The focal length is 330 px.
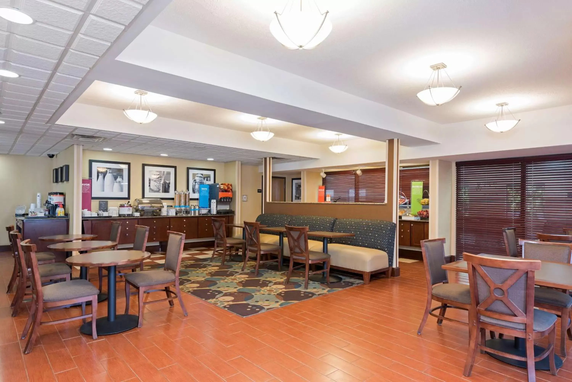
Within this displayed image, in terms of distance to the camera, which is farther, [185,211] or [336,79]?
[185,211]

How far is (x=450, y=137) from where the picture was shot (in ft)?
21.5

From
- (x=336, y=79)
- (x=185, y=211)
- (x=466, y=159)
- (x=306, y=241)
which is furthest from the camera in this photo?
(x=185, y=211)

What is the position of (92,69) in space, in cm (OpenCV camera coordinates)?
(-171, -108, 292)

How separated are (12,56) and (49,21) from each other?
808 mm

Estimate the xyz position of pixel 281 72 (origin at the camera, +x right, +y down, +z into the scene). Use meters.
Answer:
(-0.05, -1.41, 3.91)

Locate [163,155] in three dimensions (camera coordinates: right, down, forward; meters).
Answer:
(-3.21, -0.93, 8.64)

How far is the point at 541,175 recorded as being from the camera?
6.54 m

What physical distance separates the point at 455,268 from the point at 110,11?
3316 mm

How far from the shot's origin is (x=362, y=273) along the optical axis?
18.1ft

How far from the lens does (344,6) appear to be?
2.59m

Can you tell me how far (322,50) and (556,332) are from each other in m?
3.88

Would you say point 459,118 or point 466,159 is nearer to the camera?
point 459,118

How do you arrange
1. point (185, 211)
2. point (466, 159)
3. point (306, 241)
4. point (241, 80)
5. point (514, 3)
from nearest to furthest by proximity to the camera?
1. point (514, 3)
2. point (241, 80)
3. point (306, 241)
4. point (466, 159)
5. point (185, 211)

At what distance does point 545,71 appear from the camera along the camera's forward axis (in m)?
3.87

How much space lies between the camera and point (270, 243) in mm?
7391

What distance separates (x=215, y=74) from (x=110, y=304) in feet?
8.84

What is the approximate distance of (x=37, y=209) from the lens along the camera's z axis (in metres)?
7.68

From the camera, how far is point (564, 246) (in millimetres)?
3516

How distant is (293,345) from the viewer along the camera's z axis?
3115 mm

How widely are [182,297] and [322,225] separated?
3.51 meters

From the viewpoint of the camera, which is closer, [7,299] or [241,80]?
[241,80]

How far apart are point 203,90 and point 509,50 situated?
3.18 meters
